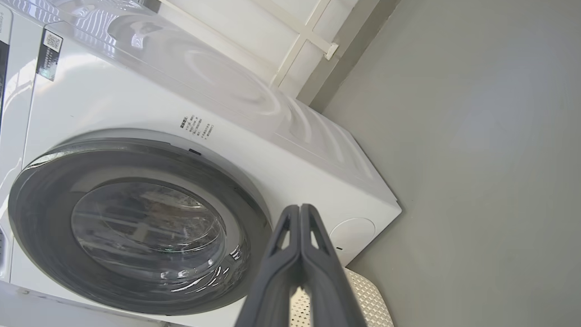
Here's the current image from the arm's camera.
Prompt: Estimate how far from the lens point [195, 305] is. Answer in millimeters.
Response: 605 mm

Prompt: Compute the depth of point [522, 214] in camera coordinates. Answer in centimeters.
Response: 39.2 cm

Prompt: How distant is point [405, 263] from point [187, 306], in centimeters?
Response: 47.5 cm

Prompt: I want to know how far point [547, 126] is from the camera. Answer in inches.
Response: 16.2 in

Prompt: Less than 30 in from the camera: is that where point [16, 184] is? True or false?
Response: True

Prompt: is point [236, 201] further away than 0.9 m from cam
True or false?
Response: False

